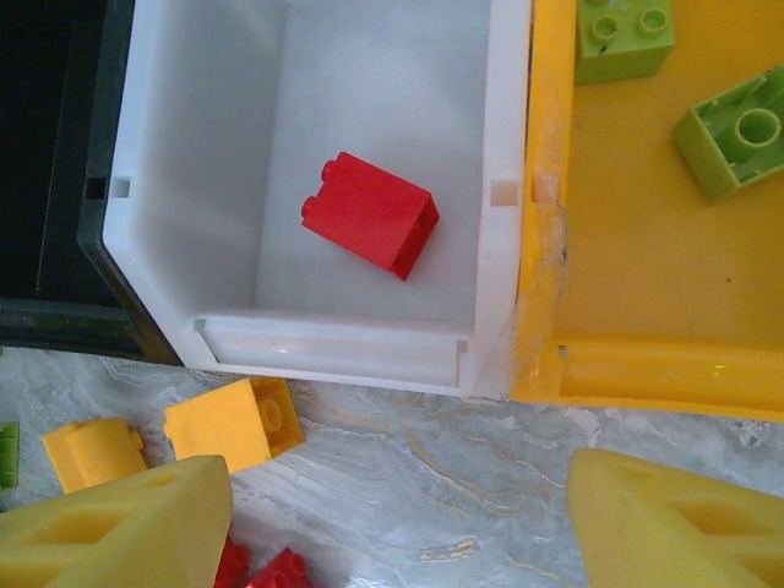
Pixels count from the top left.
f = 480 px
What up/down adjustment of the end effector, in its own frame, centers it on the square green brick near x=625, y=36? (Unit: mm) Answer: 83 mm up.
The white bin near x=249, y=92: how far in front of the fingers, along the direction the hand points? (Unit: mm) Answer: 145 mm.
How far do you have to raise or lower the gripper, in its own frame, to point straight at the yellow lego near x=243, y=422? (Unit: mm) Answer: 47 mm down.
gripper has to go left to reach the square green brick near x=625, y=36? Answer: No.
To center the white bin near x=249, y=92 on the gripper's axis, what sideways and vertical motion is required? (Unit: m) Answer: 0.060 m to the left, 0.064 m up.
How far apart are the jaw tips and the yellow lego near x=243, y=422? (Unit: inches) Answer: 4.0 in.
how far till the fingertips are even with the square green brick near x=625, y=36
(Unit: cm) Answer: 12.6 cm.
